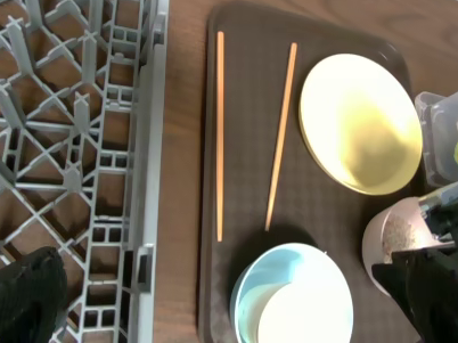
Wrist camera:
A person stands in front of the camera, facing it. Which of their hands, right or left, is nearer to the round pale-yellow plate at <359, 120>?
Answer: left
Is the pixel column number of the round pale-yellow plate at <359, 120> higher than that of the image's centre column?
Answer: yes
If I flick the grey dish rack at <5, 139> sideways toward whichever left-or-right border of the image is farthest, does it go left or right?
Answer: right
